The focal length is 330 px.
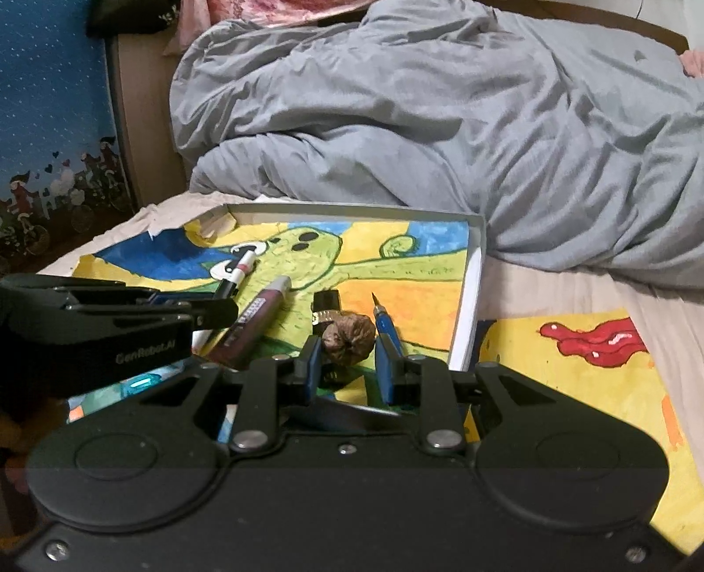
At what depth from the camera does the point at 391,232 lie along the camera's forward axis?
35.0 centimetres

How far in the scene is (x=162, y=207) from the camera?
619 millimetres

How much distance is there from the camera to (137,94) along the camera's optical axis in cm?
91.5

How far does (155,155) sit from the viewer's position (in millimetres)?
1061

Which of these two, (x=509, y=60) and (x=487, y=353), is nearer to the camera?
(x=487, y=353)

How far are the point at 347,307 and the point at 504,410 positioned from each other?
0.194 meters

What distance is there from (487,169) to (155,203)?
122.7 cm

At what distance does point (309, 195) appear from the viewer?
1.450 feet

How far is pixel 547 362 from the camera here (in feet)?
0.575

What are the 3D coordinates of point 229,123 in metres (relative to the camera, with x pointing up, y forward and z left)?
(0.314, 0.599, 0.253)

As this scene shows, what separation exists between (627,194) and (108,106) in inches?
54.93

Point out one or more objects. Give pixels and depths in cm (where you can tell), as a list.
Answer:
- maroon marker [253,321]: 22.3 cm
- red blotch [594,339]: 17.8 cm
- wrinkled brown walnut [348,337]: 14.2 cm
- shallow white tray [473,282]

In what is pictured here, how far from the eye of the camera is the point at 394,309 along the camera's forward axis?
0.811 feet

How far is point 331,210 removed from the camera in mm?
391

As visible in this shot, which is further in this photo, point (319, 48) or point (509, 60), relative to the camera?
point (319, 48)

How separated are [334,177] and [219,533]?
403 millimetres

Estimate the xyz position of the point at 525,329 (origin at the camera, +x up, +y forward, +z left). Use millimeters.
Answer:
(-39, 206, -123)

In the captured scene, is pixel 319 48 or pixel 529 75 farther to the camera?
pixel 319 48
